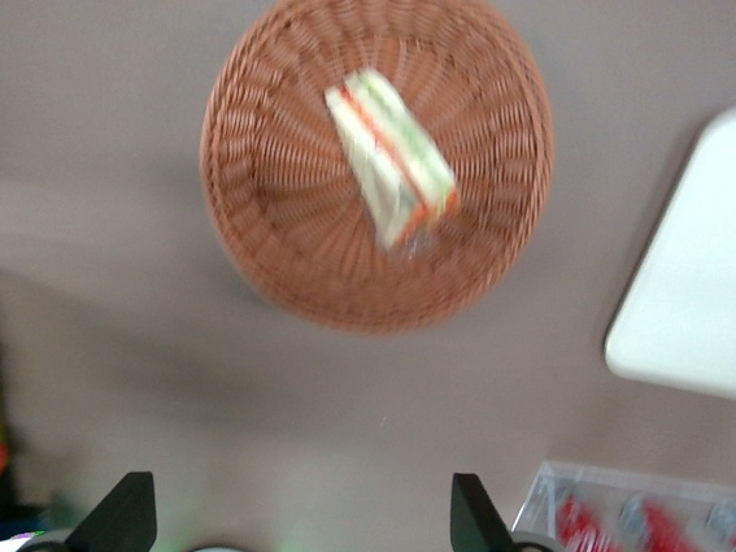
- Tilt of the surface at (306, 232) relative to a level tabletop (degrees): 4
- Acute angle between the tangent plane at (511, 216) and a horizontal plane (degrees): 60
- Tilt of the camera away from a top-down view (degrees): 20
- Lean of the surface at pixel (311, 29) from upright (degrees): 36
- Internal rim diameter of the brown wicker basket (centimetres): 27.8
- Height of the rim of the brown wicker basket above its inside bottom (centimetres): 4.3
